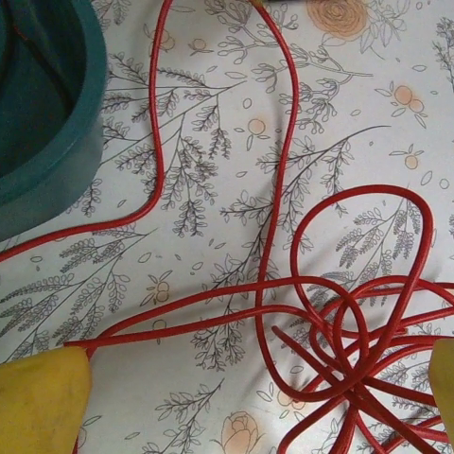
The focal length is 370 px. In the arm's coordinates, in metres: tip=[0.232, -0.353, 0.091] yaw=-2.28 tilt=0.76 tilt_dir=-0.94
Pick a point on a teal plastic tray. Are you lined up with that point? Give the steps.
Teal plastic tray: at (37, 156)
Going straight down, the gripper lands at: (223, 351)
Gap right in the picture ~ -0.061 m
Gap up in the picture ~ 0.054 m
Picture right, in the arm's axes = (cos(yaw), sin(yaw)) = (cos(-2.28), sin(-2.28)) = (-0.651, -0.759)
Picture up, in the arm's axes = (-sin(yaw), cos(yaw)) = (0.759, -0.651)
Move = gap right * picture right + gap up * picture up = -0.061 * (-0.651, -0.759) + 0.054 * (0.759, -0.651) = (0.081, 0.011) m
Target = tip + move = (0.232, -0.353) + (0.081, 0.011) = (0.313, -0.342) m
Length of the move = sqrt(0.081**2 + 0.011**2) = 0.082 m
Lined up (within 0.02 m)? 0.082 >= 0.02, so no
